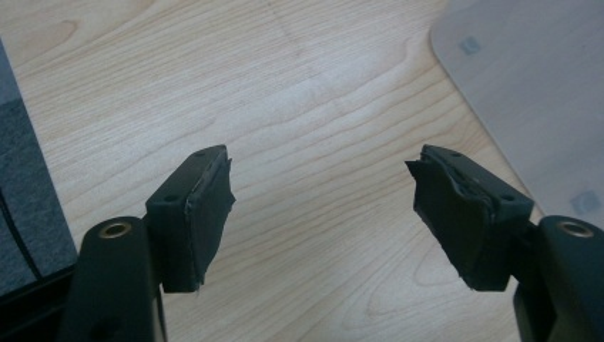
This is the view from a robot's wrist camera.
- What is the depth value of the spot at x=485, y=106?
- That's 19.2 centimeters.
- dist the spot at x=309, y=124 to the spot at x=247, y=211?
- Just about 6.1 centimeters.
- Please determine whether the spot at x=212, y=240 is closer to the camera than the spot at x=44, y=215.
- yes
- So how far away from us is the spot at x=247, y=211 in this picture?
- The camera is 16.5 centimeters from the spot at x=247, y=211.
